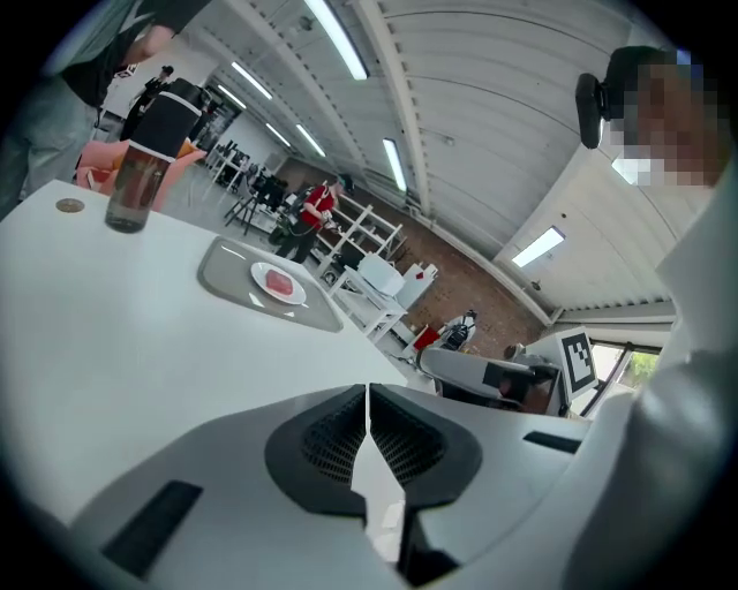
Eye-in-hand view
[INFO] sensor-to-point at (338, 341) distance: 0.42 metres
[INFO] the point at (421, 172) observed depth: 2.67 metres
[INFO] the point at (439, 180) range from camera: 2.72 metres
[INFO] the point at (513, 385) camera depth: 0.12 metres
